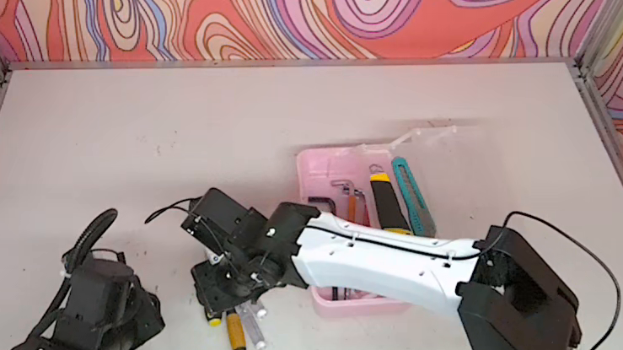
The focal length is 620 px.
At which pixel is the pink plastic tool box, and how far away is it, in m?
(346, 182), 1.030 m
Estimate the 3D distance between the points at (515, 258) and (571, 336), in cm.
8.9
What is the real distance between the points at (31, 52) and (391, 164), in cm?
76.0
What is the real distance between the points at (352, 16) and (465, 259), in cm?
74.8
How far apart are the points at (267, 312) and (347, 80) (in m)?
0.546
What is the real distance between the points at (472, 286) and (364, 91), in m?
0.793
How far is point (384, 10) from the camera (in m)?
1.201
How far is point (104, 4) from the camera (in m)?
1.176
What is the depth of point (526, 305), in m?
0.539
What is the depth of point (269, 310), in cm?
90.3
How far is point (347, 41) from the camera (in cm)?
125.1
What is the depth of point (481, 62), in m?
1.280
